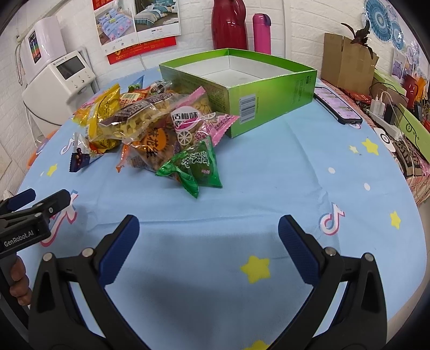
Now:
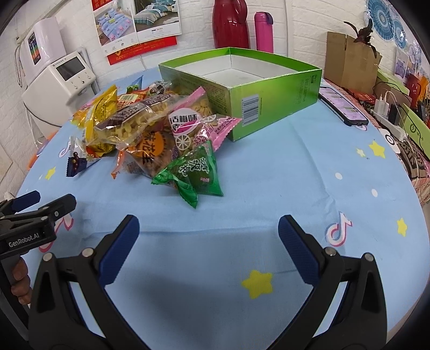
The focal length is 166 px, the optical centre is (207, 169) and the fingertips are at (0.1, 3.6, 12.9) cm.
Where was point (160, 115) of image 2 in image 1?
[163, 113]
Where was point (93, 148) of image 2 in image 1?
[96, 145]
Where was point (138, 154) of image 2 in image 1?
[142, 148]
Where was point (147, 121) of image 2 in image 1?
[151, 118]
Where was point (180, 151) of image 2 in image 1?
[182, 146]
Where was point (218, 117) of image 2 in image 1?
[217, 115]
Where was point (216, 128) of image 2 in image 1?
[215, 125]
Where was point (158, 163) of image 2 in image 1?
[161, 157]
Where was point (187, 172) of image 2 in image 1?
[190, 164]
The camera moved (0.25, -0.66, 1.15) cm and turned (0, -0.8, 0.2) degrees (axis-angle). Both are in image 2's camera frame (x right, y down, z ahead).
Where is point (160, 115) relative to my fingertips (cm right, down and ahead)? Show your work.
Match in image 1: (163, 113)
Lens distortion: small
Without the rotation = (163, 113) rotated by (0, 0.8, -0.2) degrees = (165, 113)
Disparity in x = 165 - 160 = 5 px, too small to triangulate
Depth: about 16.4 cm
Right of the camera: about -5.0 cm
Down from the camera: about -5.6 cm
From the fingertips = (right, down, depth) - fingertips = (-5.0, -5.6, 16.4) - (0.1, 3.6, 12.9) = (-5.1, -9.2, 3.5) cm
Between the fingers? no
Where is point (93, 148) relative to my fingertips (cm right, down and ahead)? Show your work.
Match in image 1: (96, 145)
Lens distortion: too large to triangulate
Depth: about 21.2 cm
Right of the camera: about -17.6 cm
Down from the camera: about -3.2 cm
From the fingertips = (right, down, depth) - fingertips = (-17.6, -3.2, 21.2) - (0.1, 3.6, 12.9) = (-17.7, -6.8, 8.3) cm
Between the fingers? no
